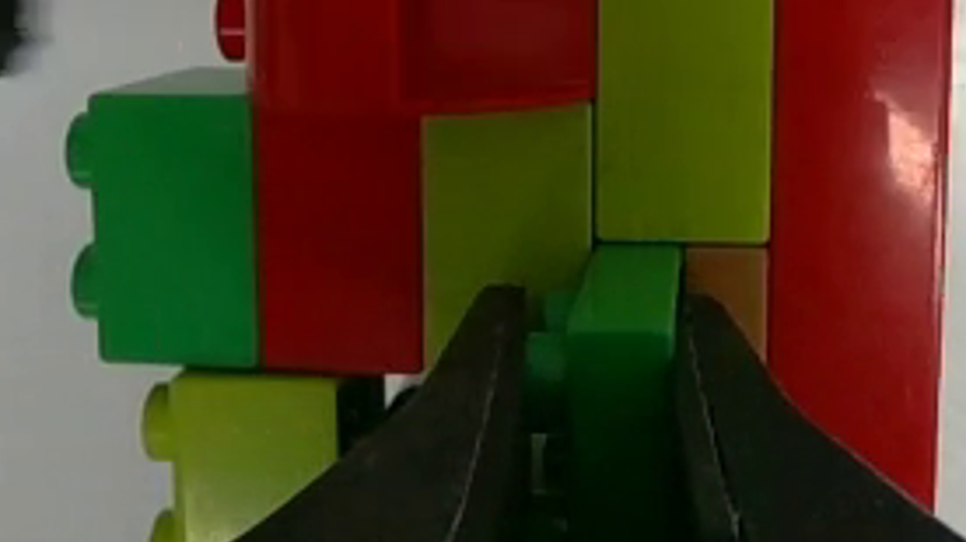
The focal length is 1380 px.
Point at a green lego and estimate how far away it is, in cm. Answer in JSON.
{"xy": [155, 148], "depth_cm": 15.2}
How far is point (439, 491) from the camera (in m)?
0.088
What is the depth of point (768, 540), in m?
0.080
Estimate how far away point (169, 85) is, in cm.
16.1
